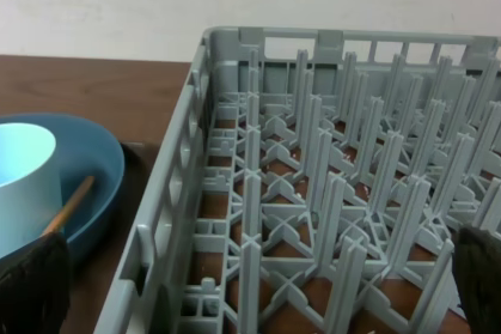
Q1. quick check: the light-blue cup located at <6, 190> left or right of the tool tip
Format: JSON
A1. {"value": "left"}

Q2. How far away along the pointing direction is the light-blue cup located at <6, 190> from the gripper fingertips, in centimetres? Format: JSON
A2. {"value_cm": 11.9}

